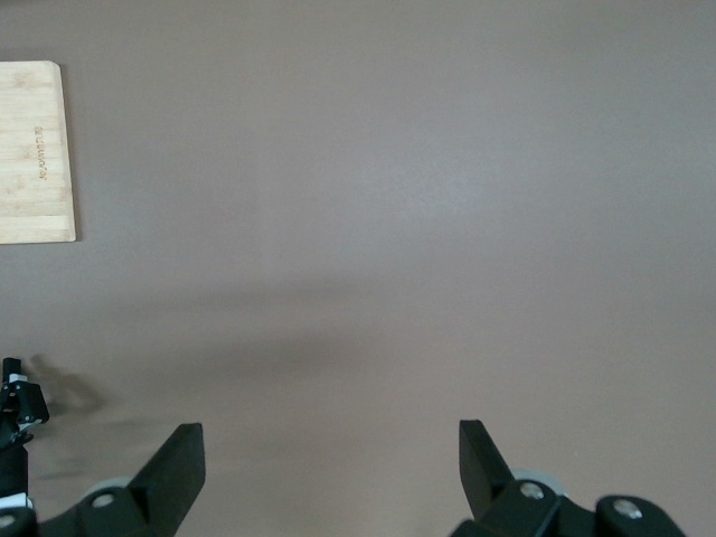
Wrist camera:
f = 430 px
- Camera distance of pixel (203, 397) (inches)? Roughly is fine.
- 25 in
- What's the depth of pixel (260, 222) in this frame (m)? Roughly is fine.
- 0.60 m
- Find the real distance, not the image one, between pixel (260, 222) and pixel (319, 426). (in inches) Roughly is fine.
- 12 in
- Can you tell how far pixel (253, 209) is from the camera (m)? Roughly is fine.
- 0.60 m
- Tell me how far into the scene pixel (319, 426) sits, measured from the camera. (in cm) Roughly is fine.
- 63 cm
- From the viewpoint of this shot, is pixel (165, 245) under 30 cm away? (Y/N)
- N
